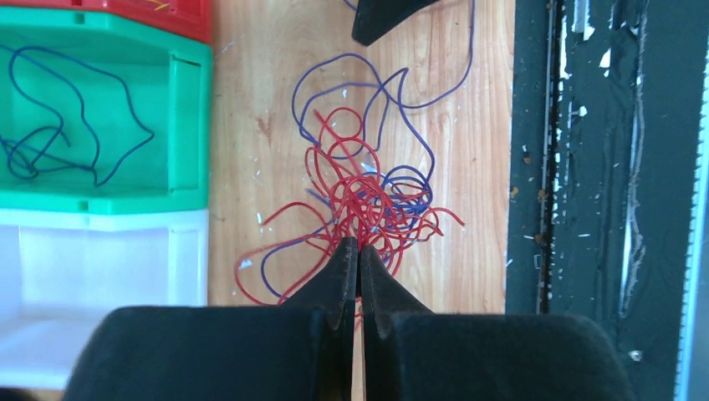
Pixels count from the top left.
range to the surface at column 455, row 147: 29.9 centimetres
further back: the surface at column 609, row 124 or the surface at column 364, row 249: The surface at column 609, row 124
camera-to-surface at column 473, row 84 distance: 29.3 centimetres
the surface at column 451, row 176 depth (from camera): 30.2 centimetres
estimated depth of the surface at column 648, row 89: 29.2 centimetres
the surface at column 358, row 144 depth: 29.9 centimetres
